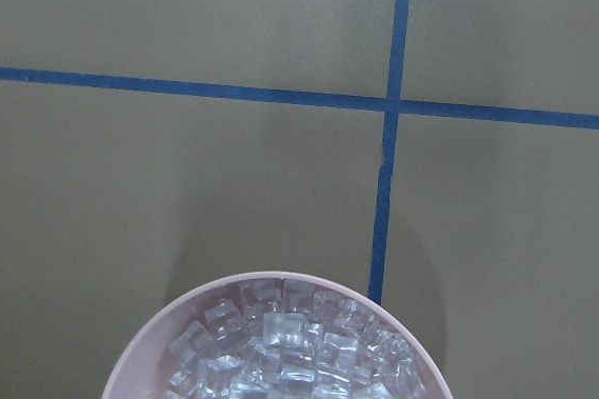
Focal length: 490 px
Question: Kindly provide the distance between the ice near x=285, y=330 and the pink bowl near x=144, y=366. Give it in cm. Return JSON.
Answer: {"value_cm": 8.9}

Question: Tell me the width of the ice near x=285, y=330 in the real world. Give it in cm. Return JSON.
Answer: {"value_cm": 2.5}

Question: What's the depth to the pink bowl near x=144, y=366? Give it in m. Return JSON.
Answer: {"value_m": 0.293}

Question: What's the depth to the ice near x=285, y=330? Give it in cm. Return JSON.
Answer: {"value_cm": 28.8}

